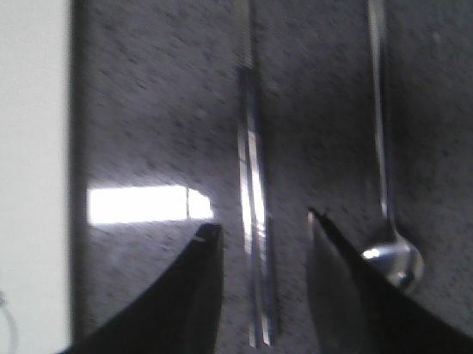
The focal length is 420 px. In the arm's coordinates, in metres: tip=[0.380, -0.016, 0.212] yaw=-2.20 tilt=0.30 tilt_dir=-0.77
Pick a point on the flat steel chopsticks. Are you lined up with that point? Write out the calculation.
Flat steel chopsticks: at (251, 200)
Where the gripper would land: (259, 189)
Error right in the picture ~ -0.004 m
Error up in the picture ~ -0.007 m
Picture right, in the arm's axes = (cos(yaw), sin(yaw)) = (cos(-2.20), sin(-2.20)) = (-0.589, -0.808)
Picture up, in the arm's axes = (-sin(yaw), cos(yaw)) = (0.808, -0.589)
Move = error right * picture right + error up * picture up = -0.004 * (-0.589, -0.808) + (-0.007) * (0.808, -0.589) = (-0.003, 0.007) m
New position = tip + move = (0.380, -0.016) + (-0.003, 0.007) = (0.377, -0.009) m
Length of the move = sqrt((-0.003)**2 + 0.007**2) = 0.008 m
Lined up (within 0.02 m)? 0.008 < 0.02, so yes
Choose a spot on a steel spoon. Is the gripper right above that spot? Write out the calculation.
Steel spoon: at (383, 139)
Where the gripper would land: (259, 189)
Error right in the picture ~ 0.064 m
Error up in the picture ~ 0.023 m
Picture right, in the arm's axes = (cos(yaw), sin(yaw)) = (cos(-2.20), sin(-2.20)) = (-0.589, -0.808)
Picture up, in the arm's axes = (-sin(yaw), cos(yaw)) = (0.808, -0.589)
Move = error right * picture right + error up * picture up = 0.064 * (-0.589, -0.808) + 0.023 * (0.808, -0.589) = (-0.019, -0.065) m
New position = tip + move = (0.380, -0.016) + (-0.019, -0.065) = (0.361, -0.081) m
Length of the move = sqrt((-0.019)**2 + (-0.065)**2) = 0.068 m
Lined up (within 0.02 m)? 0.068 >= 0.02, so no
